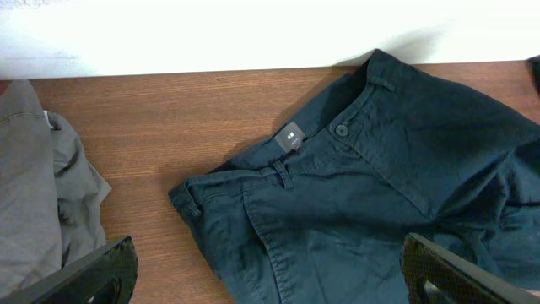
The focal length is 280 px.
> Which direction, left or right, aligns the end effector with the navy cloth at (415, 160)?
Right
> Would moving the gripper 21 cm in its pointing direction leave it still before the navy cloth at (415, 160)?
Yes
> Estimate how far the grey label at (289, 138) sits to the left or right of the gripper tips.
3 cm right
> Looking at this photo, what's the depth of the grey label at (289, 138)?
~40 cm
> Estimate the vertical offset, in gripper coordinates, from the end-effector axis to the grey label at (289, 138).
8 cm down
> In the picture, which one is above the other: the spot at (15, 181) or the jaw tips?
The spot at (15, 181)
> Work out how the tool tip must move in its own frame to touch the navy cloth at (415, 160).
21 cm right; 12 cm down; 28 cm forward
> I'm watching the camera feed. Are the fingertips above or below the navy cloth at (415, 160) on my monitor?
Below
